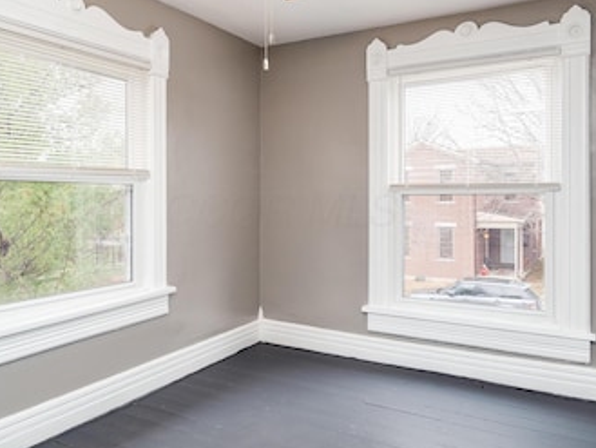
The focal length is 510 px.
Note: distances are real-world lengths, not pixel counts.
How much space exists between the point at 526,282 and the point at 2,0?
3.41 meters

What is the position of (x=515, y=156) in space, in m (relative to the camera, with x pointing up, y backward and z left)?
(0.44, -3.40, -1.42)

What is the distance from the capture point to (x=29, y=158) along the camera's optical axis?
254 centimetres

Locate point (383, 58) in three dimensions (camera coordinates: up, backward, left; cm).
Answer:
(120, -371, -61)

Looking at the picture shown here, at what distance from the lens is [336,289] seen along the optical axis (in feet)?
13.2

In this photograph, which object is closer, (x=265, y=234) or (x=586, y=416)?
(x=586, y=416)

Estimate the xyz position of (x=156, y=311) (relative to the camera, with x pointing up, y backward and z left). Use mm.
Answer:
(-558, -3290, 918)

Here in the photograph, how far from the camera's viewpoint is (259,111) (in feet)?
13.9

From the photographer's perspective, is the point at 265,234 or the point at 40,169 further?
the point at 265,234

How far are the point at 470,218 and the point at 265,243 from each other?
164cm

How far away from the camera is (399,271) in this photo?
3836 millimetres

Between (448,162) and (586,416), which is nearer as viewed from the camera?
(586,416)

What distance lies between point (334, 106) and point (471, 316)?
1.83 metres

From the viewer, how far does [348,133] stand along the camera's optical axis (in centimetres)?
390

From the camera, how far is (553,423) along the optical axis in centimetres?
286

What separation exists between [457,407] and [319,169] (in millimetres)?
1944

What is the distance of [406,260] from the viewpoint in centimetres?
383

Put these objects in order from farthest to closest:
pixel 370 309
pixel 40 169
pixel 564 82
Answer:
pixel 370 309, pixel 564 82, pixel 40 169

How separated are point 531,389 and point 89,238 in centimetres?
289

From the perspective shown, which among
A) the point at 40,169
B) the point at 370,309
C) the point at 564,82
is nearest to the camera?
the point at 40,169

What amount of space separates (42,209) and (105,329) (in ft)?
2.52

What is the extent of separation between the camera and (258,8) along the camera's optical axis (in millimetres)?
3367

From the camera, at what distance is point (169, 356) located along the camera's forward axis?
3384 mm
